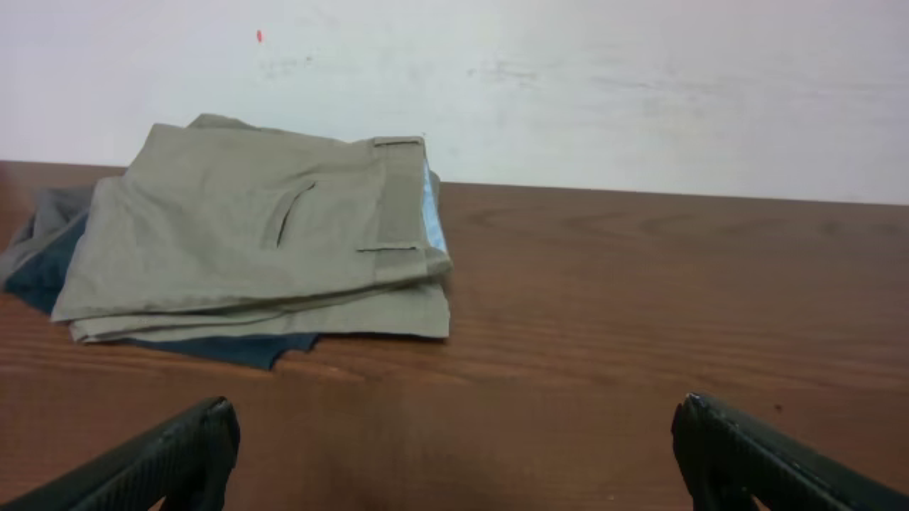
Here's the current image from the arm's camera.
The horizontal offset in the image from the tool tip to the dark fabric located at <36, 281> is 0.334 m to the left.
Along the gripper's pointing direction, the dark fabric located at <36, 281> lies ahead of the fingertips by 0.244 m.
